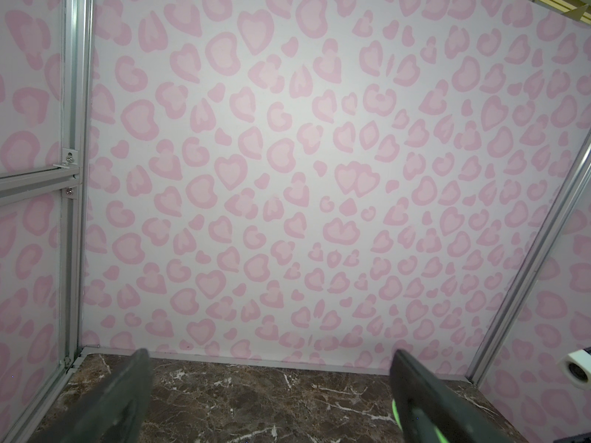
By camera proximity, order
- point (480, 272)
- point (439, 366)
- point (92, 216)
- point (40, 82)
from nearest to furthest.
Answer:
point (40, 82)
point (92, 216)
point (480, 272)
point (439, 366)

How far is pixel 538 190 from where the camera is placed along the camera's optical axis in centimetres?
76.3

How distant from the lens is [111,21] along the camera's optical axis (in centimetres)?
41.3

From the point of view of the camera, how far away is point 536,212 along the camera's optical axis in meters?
0.781

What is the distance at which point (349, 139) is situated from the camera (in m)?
0.600

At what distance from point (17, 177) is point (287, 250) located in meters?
0.505

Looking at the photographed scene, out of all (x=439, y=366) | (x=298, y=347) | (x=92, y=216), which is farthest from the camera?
(x=439, y=366)

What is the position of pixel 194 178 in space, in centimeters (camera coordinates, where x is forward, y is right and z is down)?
(52.4, -22.5, -8.9)

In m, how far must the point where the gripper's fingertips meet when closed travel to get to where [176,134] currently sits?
0.514

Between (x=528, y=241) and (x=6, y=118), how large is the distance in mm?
1200

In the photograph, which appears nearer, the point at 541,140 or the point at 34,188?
the point at 34,188

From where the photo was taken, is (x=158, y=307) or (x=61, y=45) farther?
(x=158, y=307)

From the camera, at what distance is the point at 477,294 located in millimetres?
822

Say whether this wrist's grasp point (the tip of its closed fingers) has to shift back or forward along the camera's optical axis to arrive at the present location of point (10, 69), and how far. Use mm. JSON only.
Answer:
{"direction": "forward", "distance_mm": 203}

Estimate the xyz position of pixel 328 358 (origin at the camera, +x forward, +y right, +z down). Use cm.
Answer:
(75.1, 9.3, 37.9)

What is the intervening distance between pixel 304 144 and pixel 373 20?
27.5 cm

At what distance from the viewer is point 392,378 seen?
0.098 meters

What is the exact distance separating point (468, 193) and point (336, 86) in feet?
1.484

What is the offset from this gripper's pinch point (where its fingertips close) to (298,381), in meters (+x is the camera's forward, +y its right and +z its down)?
(0.553, 0.016, 0.335)

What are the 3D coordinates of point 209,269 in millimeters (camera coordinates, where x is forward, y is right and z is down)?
(587, -214, 109)

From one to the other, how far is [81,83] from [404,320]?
94.4 cm

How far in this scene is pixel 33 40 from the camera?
1.059 feet

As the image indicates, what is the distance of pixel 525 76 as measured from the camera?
0.665m

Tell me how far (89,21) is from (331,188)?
55.6cm

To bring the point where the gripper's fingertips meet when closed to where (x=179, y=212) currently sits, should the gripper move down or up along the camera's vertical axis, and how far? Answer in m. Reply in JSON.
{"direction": "up", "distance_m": 0.071}

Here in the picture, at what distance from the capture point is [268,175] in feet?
1.867
